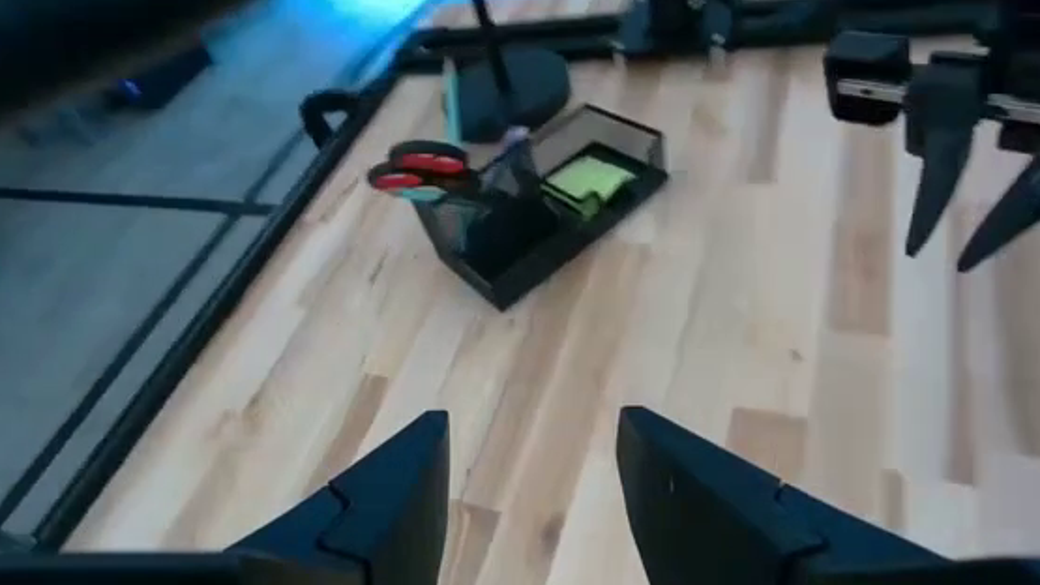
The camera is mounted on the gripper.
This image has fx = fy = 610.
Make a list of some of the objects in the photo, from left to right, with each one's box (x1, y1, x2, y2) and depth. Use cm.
red and black scissors: [367, 141, 480, 202], 48.4 cm
black mesh desk organizer: [414, 105, 667, 309], 55.7 cm
black round lamp base: [457, 47, 572, 142], 70.2 cm
green sticky note pad: [547, 156, 635, 202], 58.9 cm

